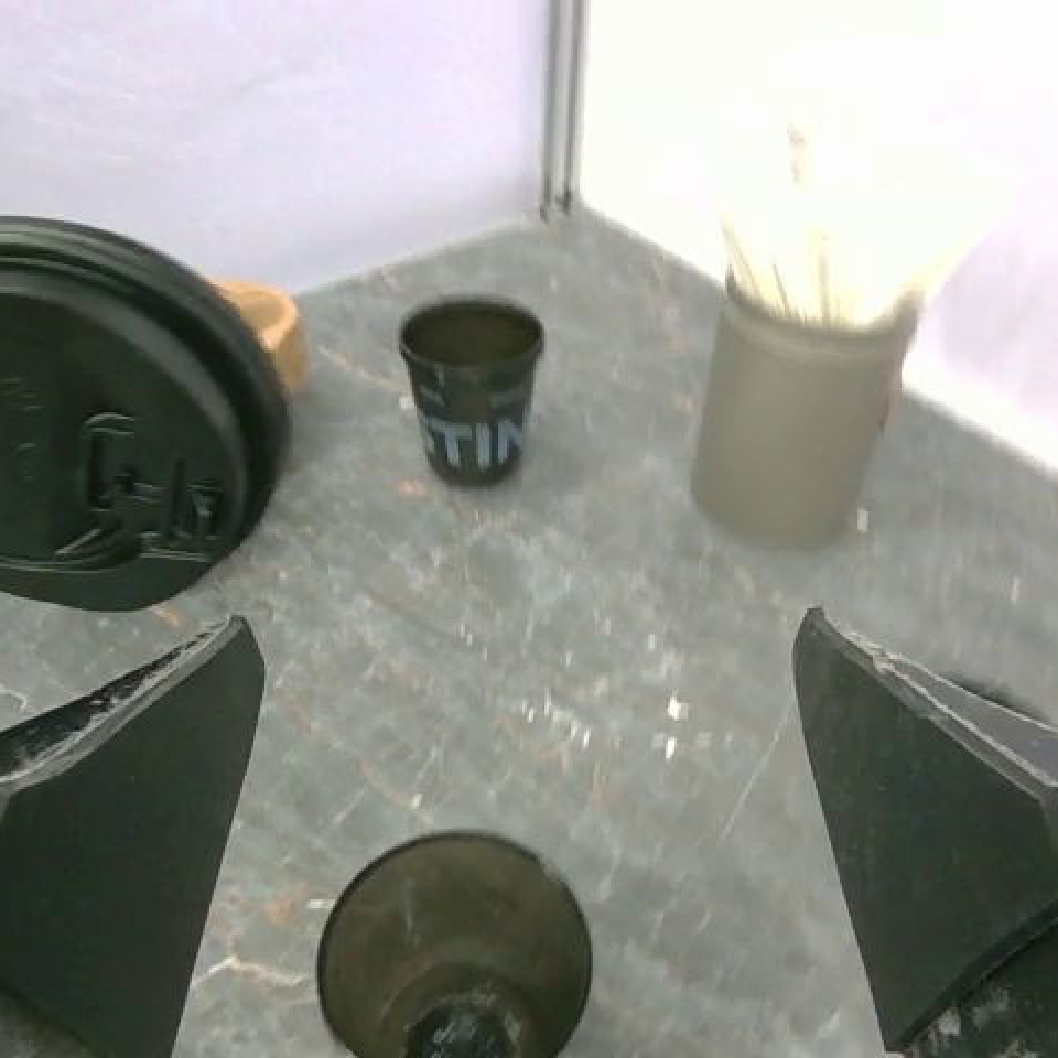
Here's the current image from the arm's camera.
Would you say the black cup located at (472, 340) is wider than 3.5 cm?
Yes
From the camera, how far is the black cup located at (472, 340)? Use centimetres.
About 59.7 cm
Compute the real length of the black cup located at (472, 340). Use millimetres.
About 118 mm
